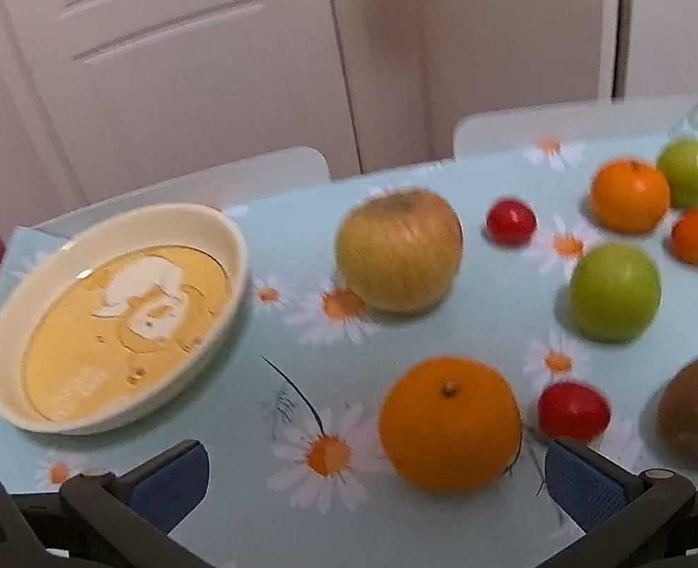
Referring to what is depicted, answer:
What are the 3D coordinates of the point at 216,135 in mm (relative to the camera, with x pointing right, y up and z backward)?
(-343, 386, -1294)

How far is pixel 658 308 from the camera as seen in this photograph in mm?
282

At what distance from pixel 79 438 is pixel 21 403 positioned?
5.2 cm

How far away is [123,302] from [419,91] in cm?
112.3

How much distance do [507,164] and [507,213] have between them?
102mm

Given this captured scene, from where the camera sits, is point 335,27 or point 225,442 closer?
point 225,442

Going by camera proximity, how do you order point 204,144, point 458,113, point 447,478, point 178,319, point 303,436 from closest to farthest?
1. point 447,478
2. point 303,436
3. point 178,319
4. point 458,113
5. point 204,144

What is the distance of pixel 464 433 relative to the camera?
20.1 centimetres

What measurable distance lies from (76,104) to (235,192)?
1.033 meters

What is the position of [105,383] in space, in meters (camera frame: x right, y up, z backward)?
(-0.155, -0.060, -0.303)

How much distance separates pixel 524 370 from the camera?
0.268 m

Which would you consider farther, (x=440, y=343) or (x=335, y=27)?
(x=335, y=27)

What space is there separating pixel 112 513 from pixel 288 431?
0.628 feet

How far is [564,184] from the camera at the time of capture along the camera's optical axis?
388mm

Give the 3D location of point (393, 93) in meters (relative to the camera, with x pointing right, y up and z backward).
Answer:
(0.109, 0.492, -1.288)

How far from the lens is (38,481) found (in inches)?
10.27

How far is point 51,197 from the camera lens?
126.8 cm

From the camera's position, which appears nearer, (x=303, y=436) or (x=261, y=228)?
(x=303, y=436)

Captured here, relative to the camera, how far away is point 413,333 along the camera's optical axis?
30.1 cm

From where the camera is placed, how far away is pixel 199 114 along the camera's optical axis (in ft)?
4.097

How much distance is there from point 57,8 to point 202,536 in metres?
1.265

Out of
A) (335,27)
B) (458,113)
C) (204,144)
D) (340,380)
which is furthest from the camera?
(204,144)

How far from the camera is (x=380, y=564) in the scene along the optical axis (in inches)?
8.05
